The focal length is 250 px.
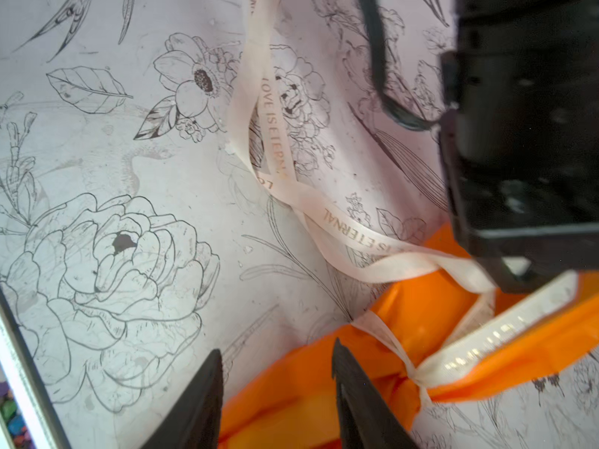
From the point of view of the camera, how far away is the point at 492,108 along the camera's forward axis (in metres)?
0.10

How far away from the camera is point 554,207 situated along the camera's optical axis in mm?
99

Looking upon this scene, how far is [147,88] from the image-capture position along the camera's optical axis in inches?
8.13

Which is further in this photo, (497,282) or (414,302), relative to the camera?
(414,302)

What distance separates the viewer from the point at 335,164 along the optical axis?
267 millimetres

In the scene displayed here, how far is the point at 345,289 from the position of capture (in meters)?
0.24

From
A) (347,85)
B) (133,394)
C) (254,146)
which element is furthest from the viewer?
(347,85)

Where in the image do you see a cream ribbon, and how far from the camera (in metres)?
[346,217], 0.258 metres

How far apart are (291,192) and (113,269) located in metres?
0.15

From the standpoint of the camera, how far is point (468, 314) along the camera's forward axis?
0.19 m

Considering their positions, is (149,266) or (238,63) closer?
(149,266)

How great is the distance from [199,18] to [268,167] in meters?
0.16

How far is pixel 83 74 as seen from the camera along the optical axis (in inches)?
7.43

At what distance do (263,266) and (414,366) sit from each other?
0.422ft

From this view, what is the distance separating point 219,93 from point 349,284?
20.9cm

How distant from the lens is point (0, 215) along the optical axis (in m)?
0.15

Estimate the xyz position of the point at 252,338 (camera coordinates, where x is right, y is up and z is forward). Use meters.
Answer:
(-0.038, -0.085, 0.203)

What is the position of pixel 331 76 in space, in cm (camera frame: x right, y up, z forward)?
(3.5, 15.8, 28.9)
